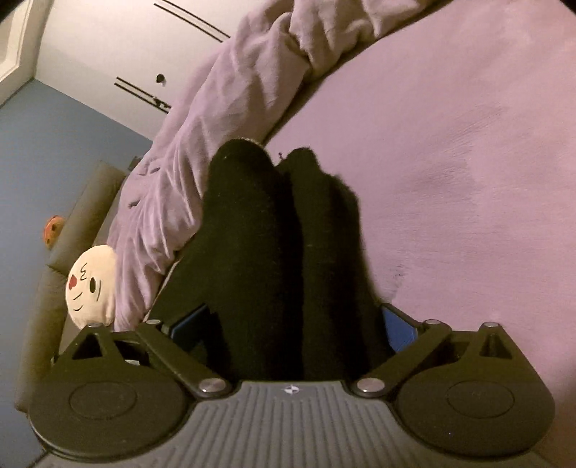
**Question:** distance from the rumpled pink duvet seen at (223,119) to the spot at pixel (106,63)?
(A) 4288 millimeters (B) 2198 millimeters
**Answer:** (B) 2198 millimeters

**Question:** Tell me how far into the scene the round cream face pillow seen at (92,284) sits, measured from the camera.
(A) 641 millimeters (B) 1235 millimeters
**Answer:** (A) 641 millimeters

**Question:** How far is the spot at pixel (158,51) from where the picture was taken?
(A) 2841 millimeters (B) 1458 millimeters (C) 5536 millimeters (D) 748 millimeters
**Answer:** (B) 1458 millimeters

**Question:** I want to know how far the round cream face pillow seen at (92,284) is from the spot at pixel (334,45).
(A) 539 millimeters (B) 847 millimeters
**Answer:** (B) 847 millimeters

